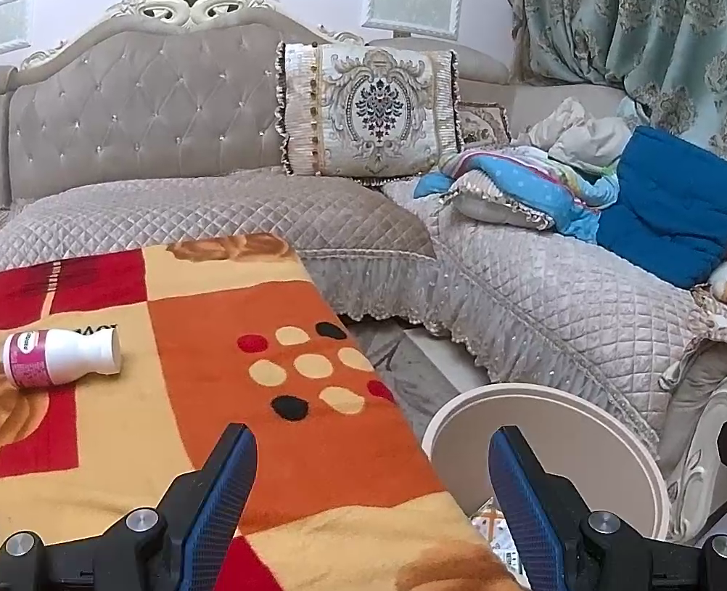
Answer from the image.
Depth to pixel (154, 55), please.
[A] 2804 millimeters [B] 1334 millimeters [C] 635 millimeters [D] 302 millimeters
[B] 1334 millimeters
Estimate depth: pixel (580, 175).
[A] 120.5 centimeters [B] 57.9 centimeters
[A] 120.5 centimeters
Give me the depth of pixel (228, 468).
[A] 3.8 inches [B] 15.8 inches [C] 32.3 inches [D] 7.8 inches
[A] 3.8 inches
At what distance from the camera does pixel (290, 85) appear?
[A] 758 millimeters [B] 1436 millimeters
[B] 1436 millimeters
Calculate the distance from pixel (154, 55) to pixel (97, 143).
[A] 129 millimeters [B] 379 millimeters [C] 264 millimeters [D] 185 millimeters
[B] 379 millimeters
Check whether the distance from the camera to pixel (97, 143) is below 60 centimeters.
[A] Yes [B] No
[B] No
